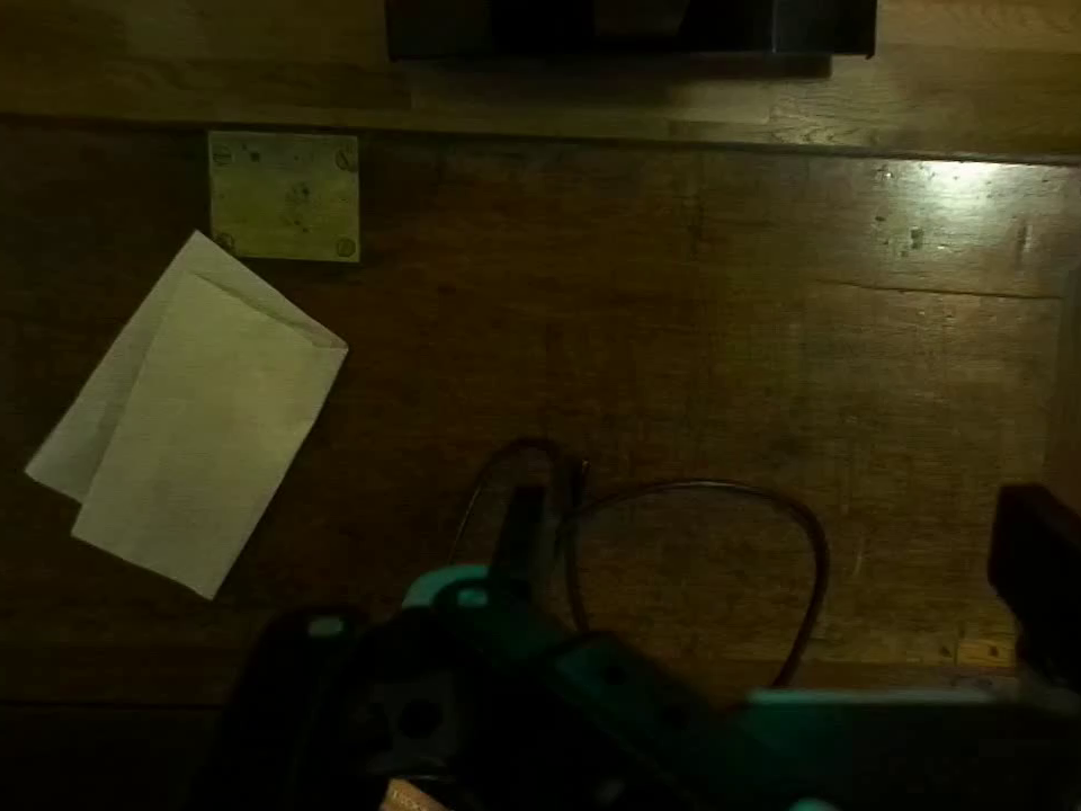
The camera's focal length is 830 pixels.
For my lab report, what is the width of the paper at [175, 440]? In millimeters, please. 116 mm
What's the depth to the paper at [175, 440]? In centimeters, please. 46.6 cm
